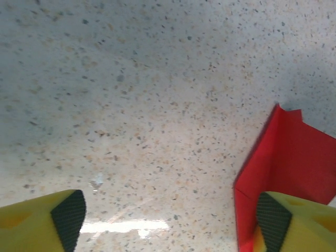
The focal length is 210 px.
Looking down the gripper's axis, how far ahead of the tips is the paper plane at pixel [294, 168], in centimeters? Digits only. 8.8
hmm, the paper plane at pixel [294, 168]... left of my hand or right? right
